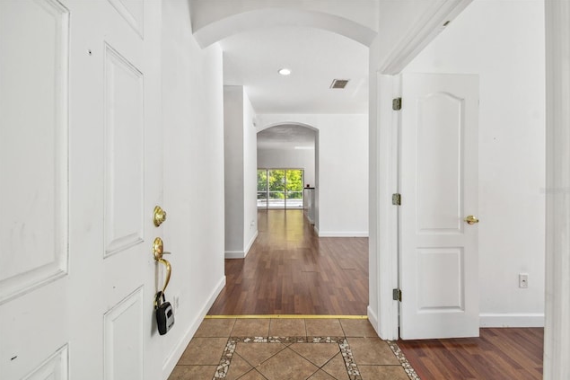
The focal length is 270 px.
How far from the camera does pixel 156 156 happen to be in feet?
3.03

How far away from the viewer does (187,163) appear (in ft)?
6.65

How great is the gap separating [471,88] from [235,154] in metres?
3.24

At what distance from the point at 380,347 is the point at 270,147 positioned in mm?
11194

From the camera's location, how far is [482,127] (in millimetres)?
2233

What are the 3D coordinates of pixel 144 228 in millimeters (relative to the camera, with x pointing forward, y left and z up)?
(823, 435, -119)

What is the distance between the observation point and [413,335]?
2.08 metres

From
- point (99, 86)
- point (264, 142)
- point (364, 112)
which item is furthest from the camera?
point (264, 142)

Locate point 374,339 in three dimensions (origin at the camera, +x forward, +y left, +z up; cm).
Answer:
(210, -70, -117)

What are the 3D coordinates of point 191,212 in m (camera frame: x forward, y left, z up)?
(2.11, 0.74, -0.18)

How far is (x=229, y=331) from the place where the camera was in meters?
2.19

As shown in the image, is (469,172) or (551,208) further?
(469,172)

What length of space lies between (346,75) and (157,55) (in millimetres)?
3525

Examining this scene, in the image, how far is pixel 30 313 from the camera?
436mm

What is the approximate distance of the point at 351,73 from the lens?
12.7 ft

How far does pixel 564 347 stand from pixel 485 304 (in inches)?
78.2

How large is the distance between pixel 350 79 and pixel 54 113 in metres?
4.17

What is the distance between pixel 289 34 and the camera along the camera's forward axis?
9.40 ft

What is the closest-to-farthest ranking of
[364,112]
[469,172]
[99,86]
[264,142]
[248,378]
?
[99,86], [248,378], [469,172], [364,112], [264,142]

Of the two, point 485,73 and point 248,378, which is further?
point 485,73

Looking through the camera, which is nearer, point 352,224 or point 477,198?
point 477,198

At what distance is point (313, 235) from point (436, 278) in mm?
4409

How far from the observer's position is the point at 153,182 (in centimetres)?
89
